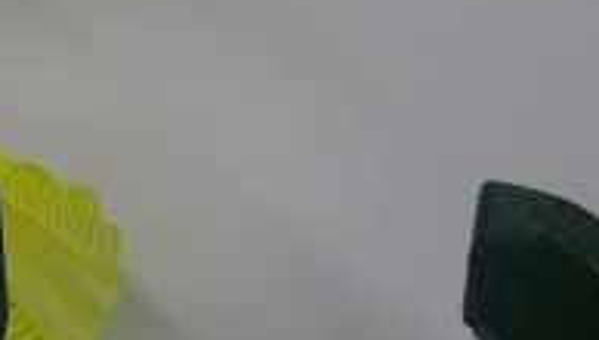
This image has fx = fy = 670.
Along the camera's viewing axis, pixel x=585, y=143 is 23.2 cm out.
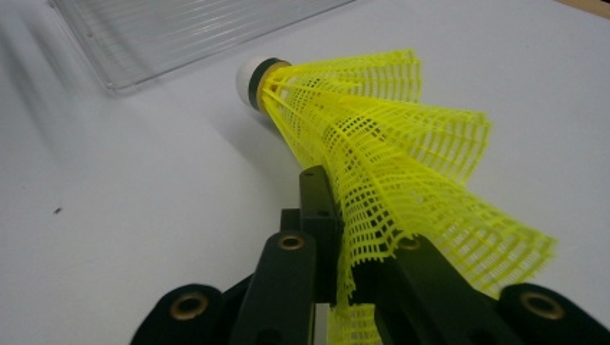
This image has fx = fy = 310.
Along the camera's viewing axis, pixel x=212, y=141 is 16.0 cm out.
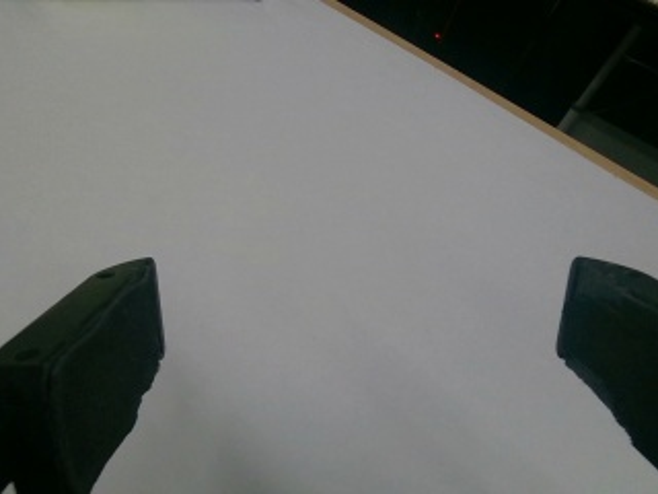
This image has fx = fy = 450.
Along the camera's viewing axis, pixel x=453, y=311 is 20.9 cm out.
